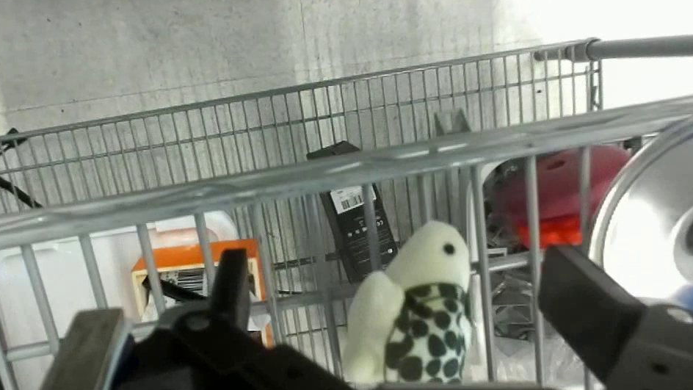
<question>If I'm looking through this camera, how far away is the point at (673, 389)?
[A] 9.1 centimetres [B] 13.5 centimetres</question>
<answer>[A] 9.1 centimetres</answer>
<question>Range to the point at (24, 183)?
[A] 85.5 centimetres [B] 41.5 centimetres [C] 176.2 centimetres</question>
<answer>[A] 85.5 centimetres</answer>
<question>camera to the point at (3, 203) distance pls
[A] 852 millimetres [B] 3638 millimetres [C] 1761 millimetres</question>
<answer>[A] 852 millimetres</answer>
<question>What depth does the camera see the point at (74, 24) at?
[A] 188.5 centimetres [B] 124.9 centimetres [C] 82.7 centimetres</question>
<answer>[C] 82.7 centimetres</answer>
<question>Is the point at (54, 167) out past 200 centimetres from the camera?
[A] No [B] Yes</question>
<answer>[A] No</answer>
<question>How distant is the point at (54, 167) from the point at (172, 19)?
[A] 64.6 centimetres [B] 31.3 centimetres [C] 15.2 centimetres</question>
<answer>[B] 31.3 centimetres</answer>
